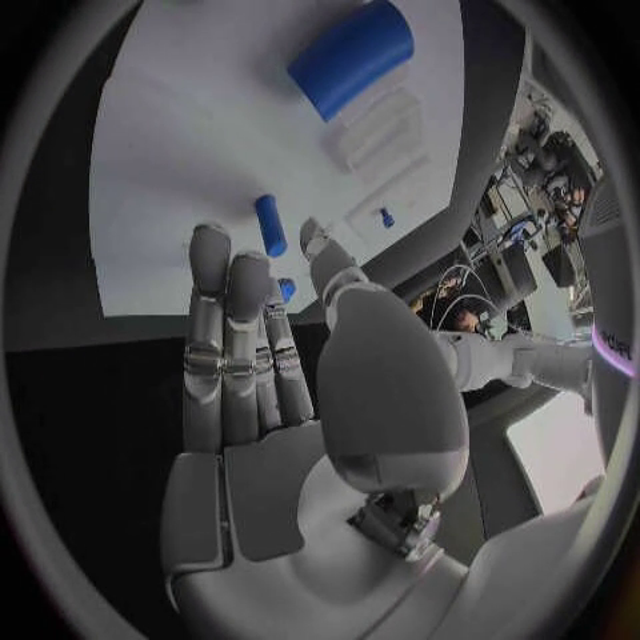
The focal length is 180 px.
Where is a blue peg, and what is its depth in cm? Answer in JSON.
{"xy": [272, 224], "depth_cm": 12.1}
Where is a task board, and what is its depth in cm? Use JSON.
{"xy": [384, 138], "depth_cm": 11.4}
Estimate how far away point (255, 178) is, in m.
0.116
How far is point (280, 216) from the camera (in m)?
0.163
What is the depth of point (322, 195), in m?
0.160
